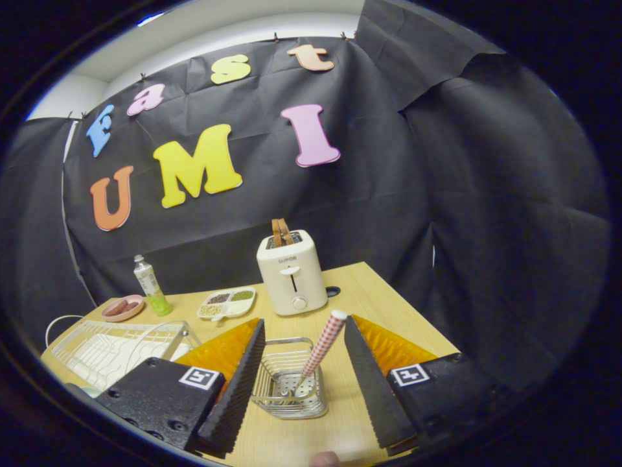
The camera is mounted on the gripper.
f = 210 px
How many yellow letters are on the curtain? Two yellow letters.
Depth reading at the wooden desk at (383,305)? Roughly 15.0 inches.
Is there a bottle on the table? Yes, a bottle is standing on the table.
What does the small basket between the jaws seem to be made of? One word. Metal
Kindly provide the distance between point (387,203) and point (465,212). Roughly 11.9 inches.
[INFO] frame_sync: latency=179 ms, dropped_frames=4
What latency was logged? 179 ms
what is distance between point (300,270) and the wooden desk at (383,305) Roughly 7.4 inches.
